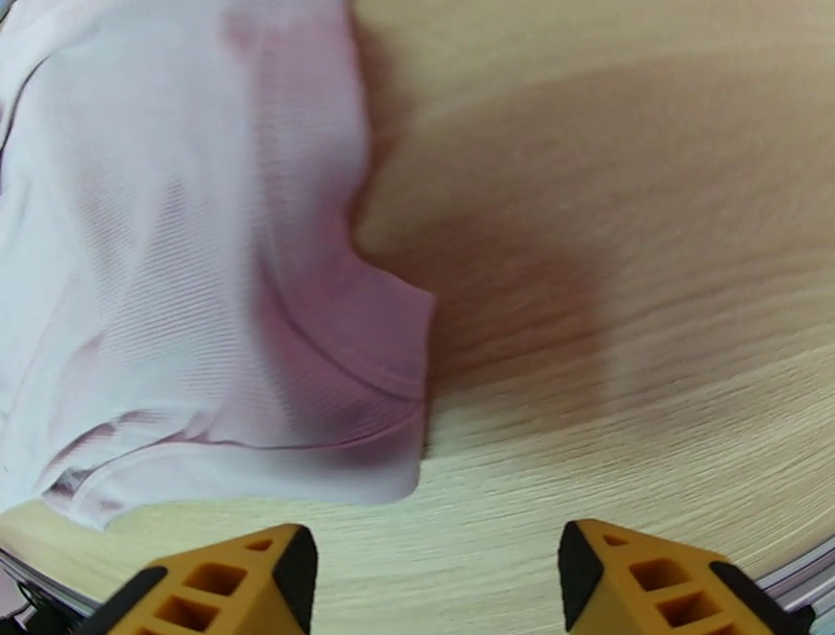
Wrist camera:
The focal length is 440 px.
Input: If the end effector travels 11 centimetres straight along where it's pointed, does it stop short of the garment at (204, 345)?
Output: no
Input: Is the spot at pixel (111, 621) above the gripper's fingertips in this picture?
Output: no
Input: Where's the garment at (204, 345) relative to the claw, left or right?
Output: left
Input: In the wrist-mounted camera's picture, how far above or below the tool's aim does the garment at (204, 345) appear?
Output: up by 2.2 centimetres
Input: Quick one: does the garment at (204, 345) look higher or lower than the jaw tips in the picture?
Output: higher
